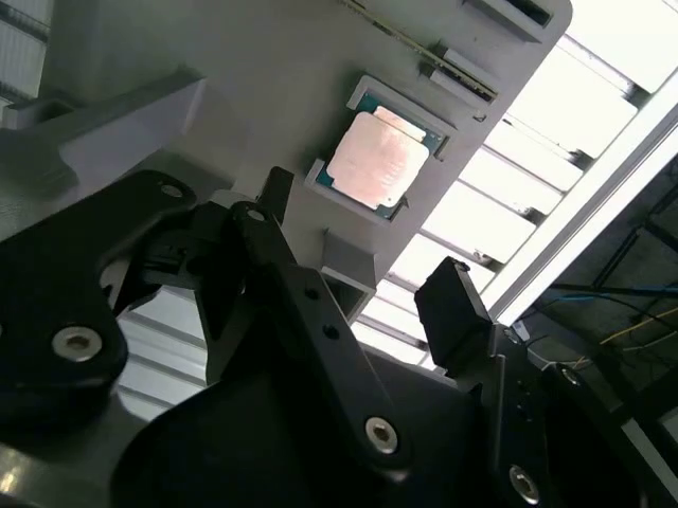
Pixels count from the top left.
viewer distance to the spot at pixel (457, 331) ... 0.122 m
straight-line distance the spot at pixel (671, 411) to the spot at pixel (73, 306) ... 1.420 m
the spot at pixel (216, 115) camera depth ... 0.221 m
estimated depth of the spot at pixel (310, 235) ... 0.256 m
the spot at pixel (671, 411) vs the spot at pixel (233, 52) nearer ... the spot at pixel (233, 52)
